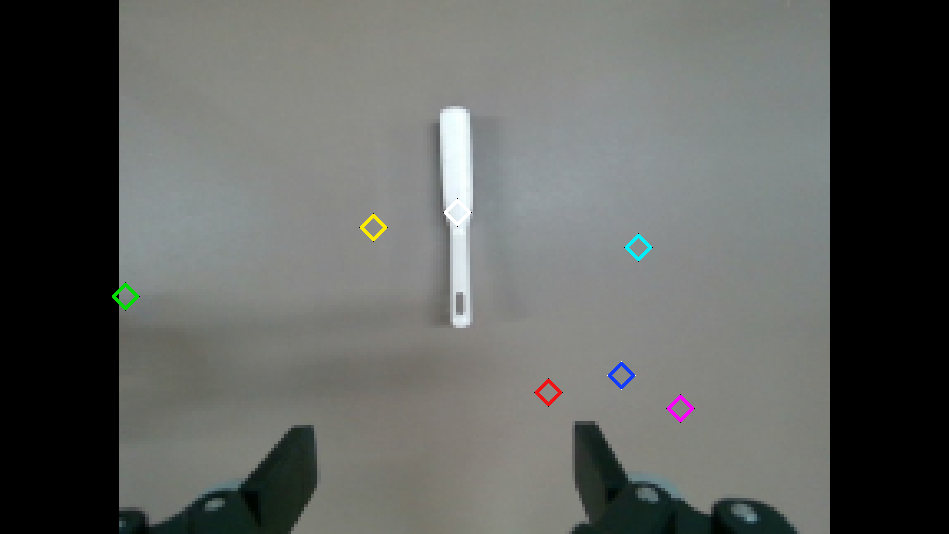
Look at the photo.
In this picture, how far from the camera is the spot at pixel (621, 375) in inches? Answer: About 24.6 in
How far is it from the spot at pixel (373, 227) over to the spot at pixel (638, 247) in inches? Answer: About 14.6 in
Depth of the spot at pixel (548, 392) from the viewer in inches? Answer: About 24.7 in
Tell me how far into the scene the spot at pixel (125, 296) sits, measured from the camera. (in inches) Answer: About 24.3 in
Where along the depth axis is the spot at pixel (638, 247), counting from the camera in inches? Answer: About 24.0 in
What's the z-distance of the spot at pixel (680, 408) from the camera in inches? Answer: About 24.7 in
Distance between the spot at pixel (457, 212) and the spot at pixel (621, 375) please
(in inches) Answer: About 13.0 in
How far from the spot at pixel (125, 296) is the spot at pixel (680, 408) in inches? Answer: About 31.9 in
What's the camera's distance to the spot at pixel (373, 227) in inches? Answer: About 24.0 in
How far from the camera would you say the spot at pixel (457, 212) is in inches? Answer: About 22.0 in
